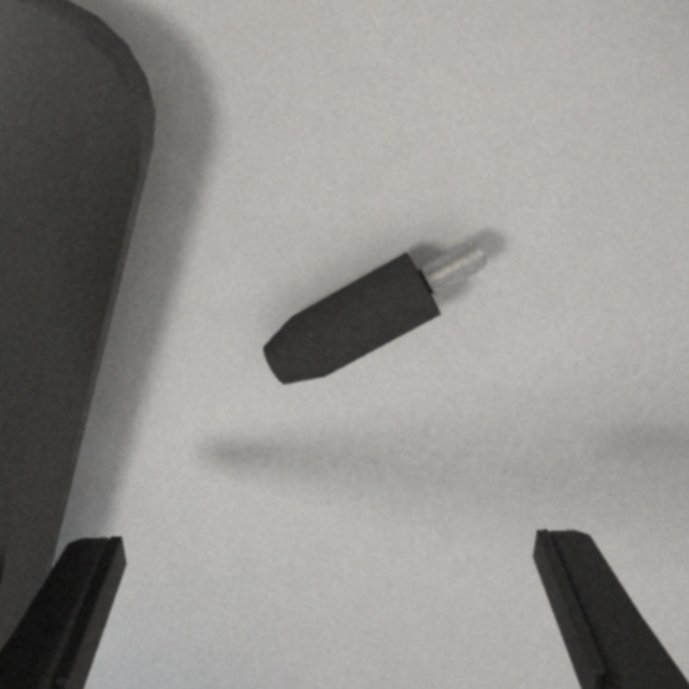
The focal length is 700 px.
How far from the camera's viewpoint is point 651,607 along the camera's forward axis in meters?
0.179

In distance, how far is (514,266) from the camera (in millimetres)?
126

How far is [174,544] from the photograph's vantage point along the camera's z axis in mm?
153

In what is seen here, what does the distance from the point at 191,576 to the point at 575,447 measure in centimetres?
8.9

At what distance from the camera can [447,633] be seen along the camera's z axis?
177 mm

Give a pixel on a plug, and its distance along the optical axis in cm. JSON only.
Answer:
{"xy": [366, 315], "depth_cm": 11.5}

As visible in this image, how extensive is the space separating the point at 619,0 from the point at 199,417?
102 millimetres

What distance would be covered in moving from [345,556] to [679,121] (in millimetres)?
111

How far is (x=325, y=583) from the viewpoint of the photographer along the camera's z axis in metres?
0.164

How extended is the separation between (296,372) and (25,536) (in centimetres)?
5.9

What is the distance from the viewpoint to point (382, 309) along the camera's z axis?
4.50 inches

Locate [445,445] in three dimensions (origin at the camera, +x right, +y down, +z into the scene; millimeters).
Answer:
(21, 21, 146)

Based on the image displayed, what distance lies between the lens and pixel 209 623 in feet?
0.547

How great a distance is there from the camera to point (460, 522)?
158 millimetres

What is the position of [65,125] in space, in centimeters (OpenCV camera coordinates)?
(-4.2, -3.3, 10.3)
